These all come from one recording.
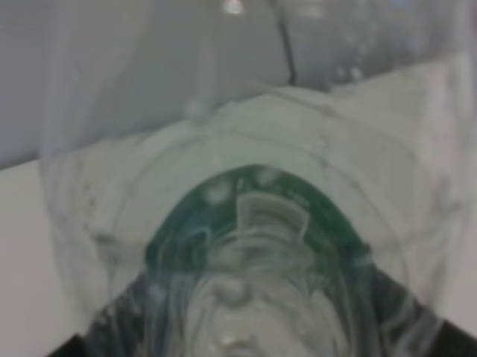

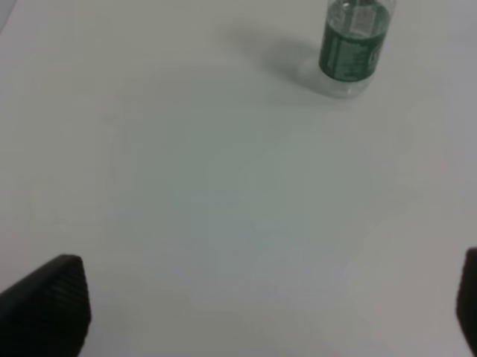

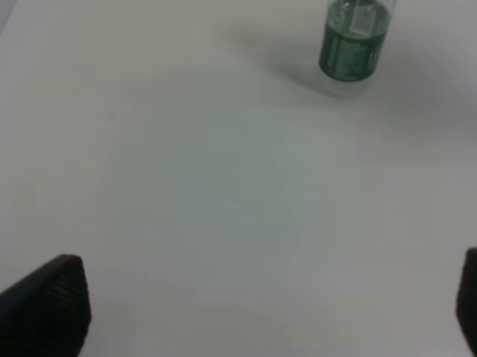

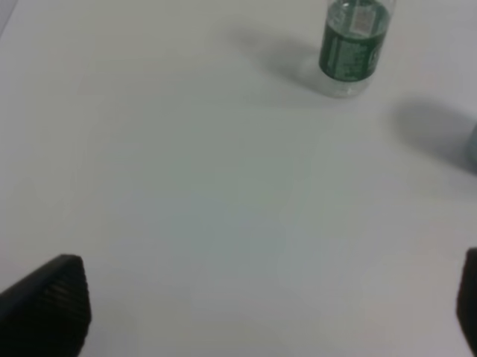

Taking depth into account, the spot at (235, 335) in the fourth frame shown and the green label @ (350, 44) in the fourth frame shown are 0.24 meters apart.
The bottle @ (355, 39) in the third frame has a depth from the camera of 0.36 meters.
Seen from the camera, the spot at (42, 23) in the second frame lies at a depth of 0.46 meters.
